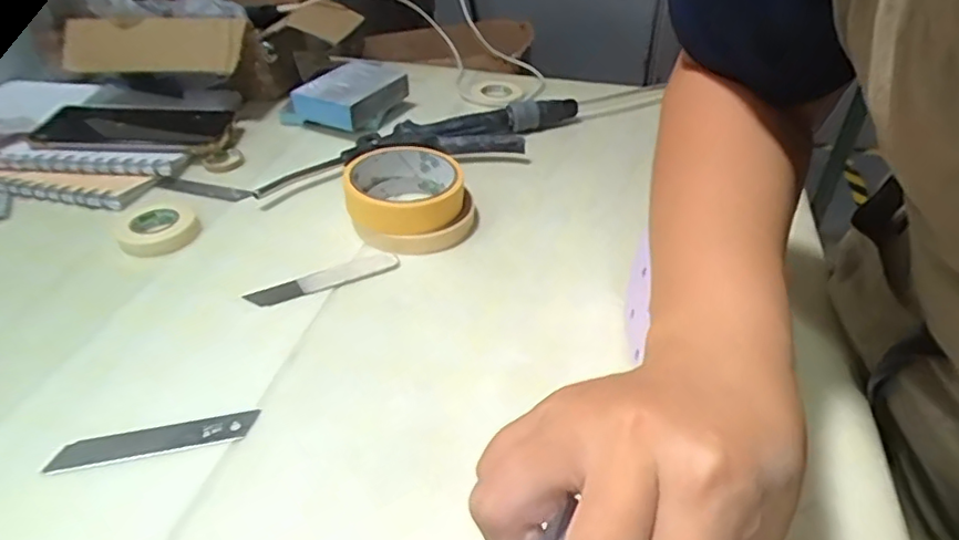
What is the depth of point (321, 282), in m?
0.44
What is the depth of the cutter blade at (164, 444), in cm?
33.9
